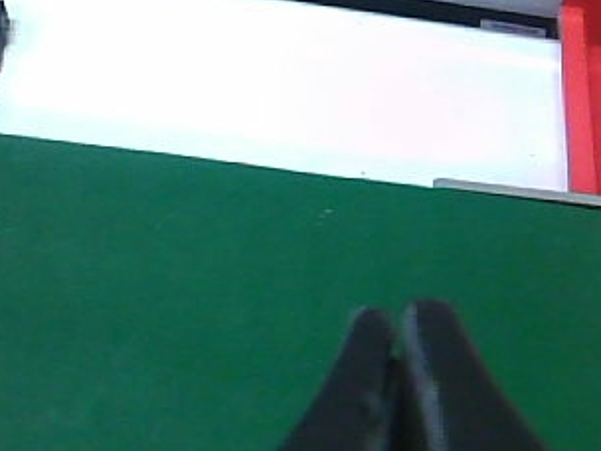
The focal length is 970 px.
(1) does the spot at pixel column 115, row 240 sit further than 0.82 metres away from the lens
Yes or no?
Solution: no
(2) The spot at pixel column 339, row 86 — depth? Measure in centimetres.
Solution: Approximately 51.1 centimetres.
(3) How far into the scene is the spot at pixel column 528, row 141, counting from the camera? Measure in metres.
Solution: Roughly 0.493 metres from the viewpoint.
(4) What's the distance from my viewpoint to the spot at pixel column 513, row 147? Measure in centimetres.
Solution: I'd say 49.0 centimetres.
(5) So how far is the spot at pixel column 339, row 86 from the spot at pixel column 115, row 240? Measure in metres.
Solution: Just about 0.188 metres.
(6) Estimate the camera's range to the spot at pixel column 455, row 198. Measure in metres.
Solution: Approximately 0.380 metres.
